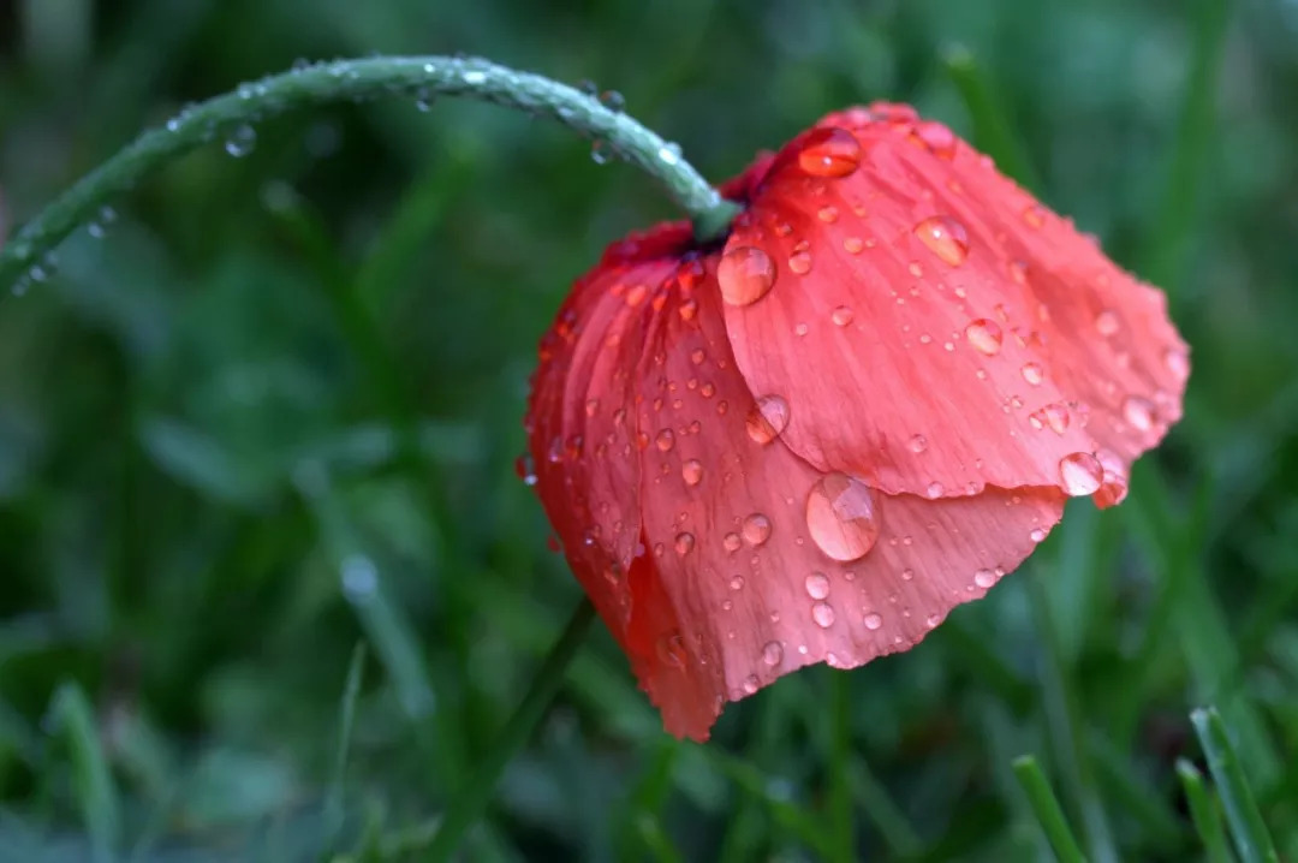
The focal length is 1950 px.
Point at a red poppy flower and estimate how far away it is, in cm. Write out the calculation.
Pixel: (839, 410)
Opposite edges: (569, 560), (1099, 255)
Span in pixels = sqrt((1099 - 569)**2 + (560 - 255)**2) = 611 px
Real span ~ 4.4 cm
Depth = focal length * real span / span in pixels = 1950 * 4.4 / 611 = 14.0 cm
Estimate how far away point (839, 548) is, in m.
0.136
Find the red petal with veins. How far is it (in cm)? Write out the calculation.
Pixel: (944, 320)
Opposite edges: (749, 207), (1154, 444)
Span in pixels = sqrt((1154 - 749)**2 + (444 - 207)**2) = 469 px
Real span ~ 3.5 cm
Depth = focal length * real span / span in pixels = 1950 * 3.5 / 469 = 14.6 cm
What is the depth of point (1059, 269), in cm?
15.3
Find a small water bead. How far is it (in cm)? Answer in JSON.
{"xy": [843, 517], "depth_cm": 13.6}
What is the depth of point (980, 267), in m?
0.145
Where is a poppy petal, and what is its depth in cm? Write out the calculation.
Pixel: (780, 536)
Opposite edges: (639, 470), (940, 618)
Span in pixels = sqrt((940 - 639)**2 + (618 - 470)**2) = 335 px
Real span ~ 2.4 cm
Depth = focal length * real span / span in pixels = 1950 * 2.4 / 335 = 14.0 cm
